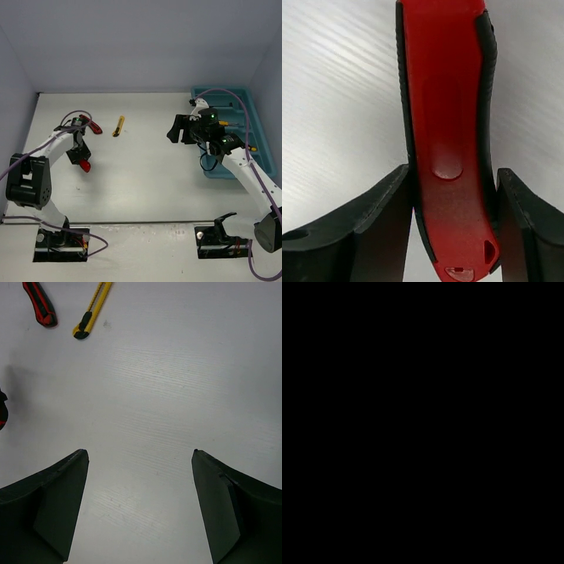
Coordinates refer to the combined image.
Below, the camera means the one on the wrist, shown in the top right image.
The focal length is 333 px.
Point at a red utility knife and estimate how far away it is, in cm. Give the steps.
Pixel: (444, 98)
Edges: (403, 109), (489, 104)
Size in pixels = √((489 - 403)² + (109 - 104)²) = 86 px
Actual size ≈ 3.0 cm
Distance from the camera = focal length · actual size / size in pixels = 333 · 3.0 / 86 = 11.6 cm
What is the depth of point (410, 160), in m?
0.126
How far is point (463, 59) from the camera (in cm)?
10.5
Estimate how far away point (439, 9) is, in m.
0.099
